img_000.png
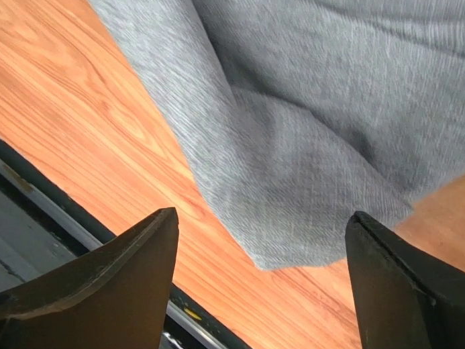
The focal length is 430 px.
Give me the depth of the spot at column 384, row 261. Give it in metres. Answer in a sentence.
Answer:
The camera sees the spot at column 384, row 261 at a depth of 0.098 meters.
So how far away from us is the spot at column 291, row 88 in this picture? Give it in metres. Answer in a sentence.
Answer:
The depth at the spot at column 291, row 88 is 0.170 meters.
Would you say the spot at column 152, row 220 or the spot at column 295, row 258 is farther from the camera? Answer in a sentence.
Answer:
Between the spot at column 152, row 220 and the spot at column 295, row 258, the greater distance from the camera belongs to the spot at column 295, row 258.
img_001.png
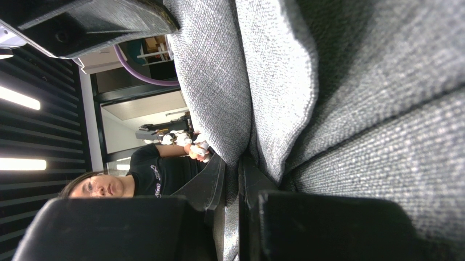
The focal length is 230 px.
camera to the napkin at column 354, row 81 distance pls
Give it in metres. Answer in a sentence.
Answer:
Relative to the camera, the napkin at column 354, row 81 sits at a depth of 0.058 meters.
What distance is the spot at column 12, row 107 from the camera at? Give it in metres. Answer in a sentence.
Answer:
Seen from the camera, the spot at column 12, row 107 lies at a depth of 2.288 meters.
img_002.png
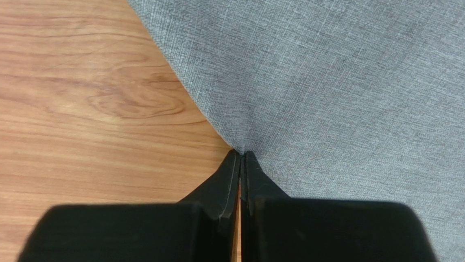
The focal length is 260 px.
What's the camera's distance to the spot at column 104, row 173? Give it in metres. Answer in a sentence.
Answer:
In this image, the depth of the spot at column 104, row 173 is roughly 0.148 meters.
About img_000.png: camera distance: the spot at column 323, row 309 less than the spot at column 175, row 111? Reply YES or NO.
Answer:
NO
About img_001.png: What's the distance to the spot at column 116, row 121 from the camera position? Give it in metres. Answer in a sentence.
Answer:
Relative to the camera, the spot at column 116, row 121 sits at a depth of 4.259 meters.
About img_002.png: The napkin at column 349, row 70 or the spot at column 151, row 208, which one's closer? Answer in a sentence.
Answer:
Comparing the spot at column 151, row 208 with the napkin at column 349, row 70, the nearer to the camera is the spot at column 151, row 208.
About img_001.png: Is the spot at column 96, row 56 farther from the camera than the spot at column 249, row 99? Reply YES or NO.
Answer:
YES
